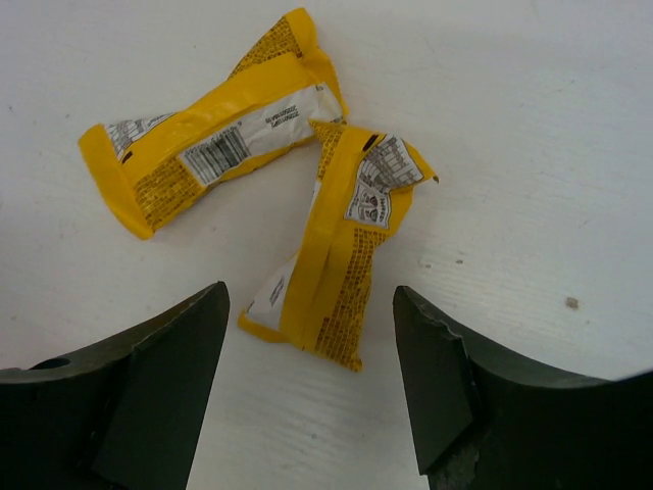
Distance from the claw tips to the tiny dark fleck at [572, 302] is estimated at 12.9cm.
